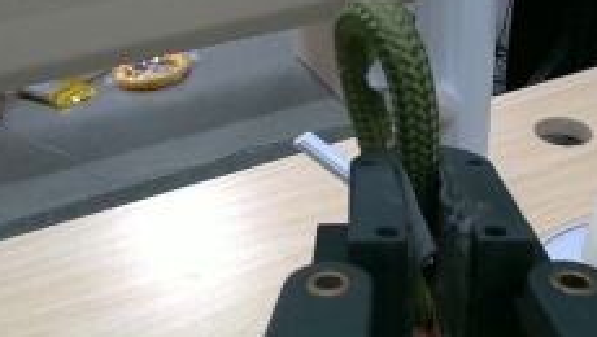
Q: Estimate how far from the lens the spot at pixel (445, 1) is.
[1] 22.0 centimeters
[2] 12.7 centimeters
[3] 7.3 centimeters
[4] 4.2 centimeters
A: 2
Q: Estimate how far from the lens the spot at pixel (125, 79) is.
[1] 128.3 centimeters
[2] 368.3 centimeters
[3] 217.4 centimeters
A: 3
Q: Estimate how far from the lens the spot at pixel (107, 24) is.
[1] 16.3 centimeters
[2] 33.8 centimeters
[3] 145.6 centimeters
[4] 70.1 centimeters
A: 3
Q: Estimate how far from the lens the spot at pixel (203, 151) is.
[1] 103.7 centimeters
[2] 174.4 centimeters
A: 2
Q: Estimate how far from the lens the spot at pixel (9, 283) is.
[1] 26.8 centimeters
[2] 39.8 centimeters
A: 2
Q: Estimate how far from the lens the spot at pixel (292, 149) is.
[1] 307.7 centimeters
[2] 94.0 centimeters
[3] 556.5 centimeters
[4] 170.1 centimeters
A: 4
